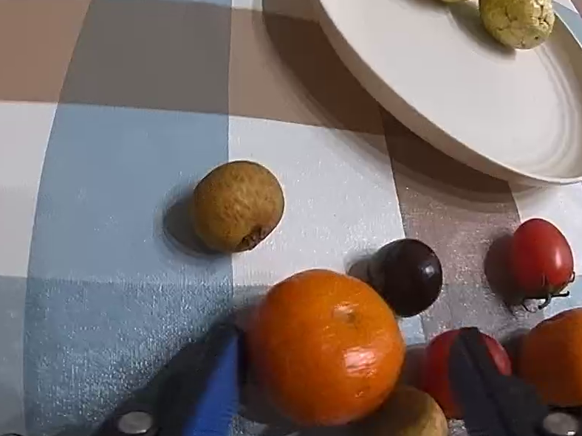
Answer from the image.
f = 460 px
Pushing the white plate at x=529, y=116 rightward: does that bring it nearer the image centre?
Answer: no
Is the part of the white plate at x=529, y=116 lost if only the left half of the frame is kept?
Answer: yes
